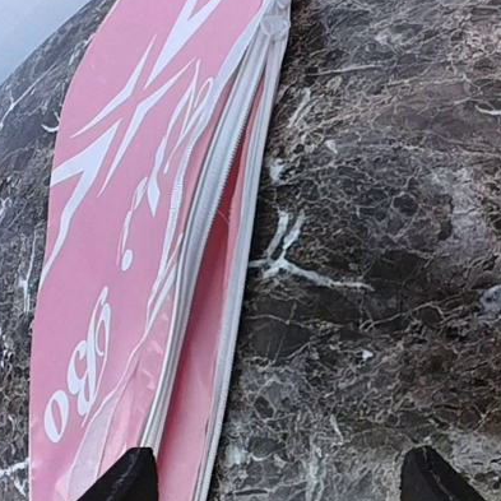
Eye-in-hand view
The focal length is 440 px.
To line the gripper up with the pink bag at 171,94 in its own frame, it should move 6.7 cm to the left and 6.4 cm up.
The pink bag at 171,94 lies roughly 22.8 cm from the fingertips.
